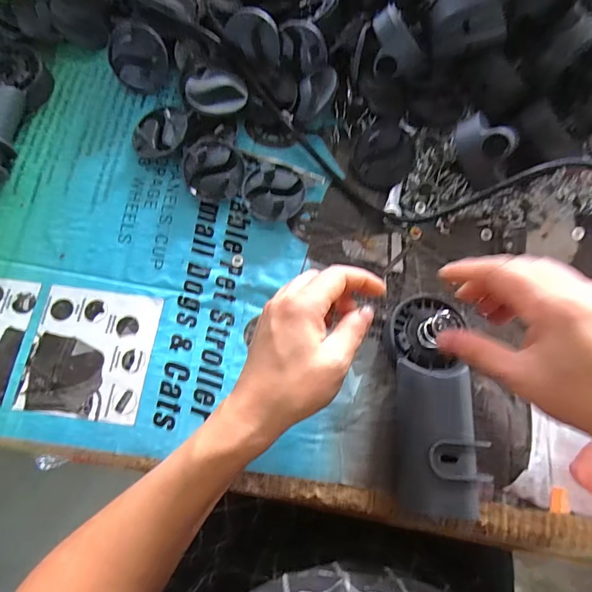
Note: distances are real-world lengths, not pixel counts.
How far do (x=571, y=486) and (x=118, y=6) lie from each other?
589 mm

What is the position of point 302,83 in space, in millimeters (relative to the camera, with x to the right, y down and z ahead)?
(6, -203, 368)

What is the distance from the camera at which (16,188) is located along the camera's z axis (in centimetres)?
35.6

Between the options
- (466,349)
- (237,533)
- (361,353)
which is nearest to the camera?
(466,349)

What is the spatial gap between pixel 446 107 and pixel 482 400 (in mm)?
283

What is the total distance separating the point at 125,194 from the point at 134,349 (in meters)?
0.146

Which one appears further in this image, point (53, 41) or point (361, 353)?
point (53, 41)

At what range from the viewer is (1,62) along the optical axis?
368 mm

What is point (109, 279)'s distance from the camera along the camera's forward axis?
13.35 inches

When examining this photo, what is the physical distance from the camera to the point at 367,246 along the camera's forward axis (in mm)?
357

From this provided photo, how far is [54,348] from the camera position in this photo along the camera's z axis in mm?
319

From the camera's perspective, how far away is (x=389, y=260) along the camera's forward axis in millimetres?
356

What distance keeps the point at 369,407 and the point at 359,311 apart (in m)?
0.092

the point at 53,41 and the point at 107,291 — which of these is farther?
the point at 53,41

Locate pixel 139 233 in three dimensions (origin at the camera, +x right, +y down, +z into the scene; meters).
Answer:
(-0.142, -0.057, 0.349)

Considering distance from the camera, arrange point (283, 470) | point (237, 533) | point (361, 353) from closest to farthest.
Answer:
point (283, 470), point (361, 353), point (237, 533)

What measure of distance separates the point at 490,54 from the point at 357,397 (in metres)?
0.336

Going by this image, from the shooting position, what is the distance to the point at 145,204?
1.164 ft

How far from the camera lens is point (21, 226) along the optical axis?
1.144 feet

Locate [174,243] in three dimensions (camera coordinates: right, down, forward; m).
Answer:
(-0.110, -0.047, 0.350)

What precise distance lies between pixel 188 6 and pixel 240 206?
0.216 metres

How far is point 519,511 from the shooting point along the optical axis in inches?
11.96

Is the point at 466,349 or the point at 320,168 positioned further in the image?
the point at 320,168
